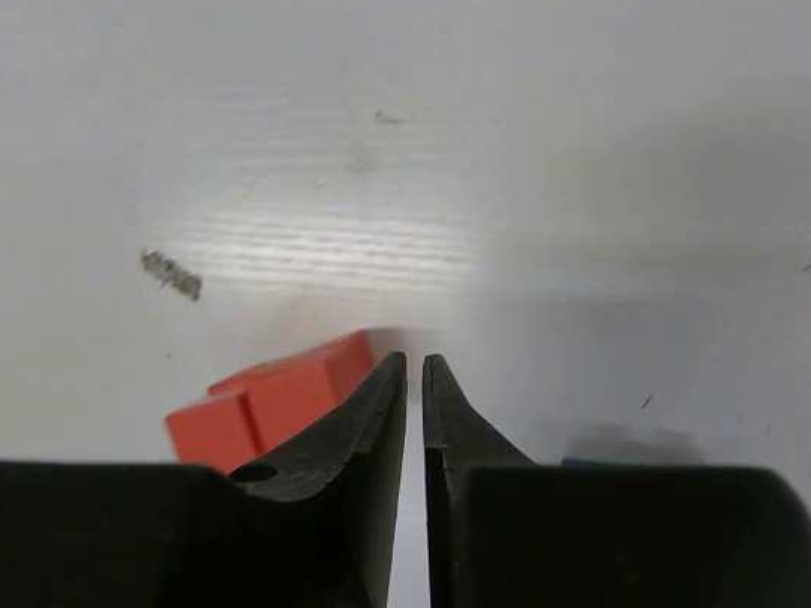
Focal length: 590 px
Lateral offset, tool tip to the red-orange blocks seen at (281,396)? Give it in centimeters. 4.4 centimeters to the left, approximately.
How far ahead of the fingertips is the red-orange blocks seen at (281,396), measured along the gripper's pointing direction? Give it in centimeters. 1.5 centimeters forward.
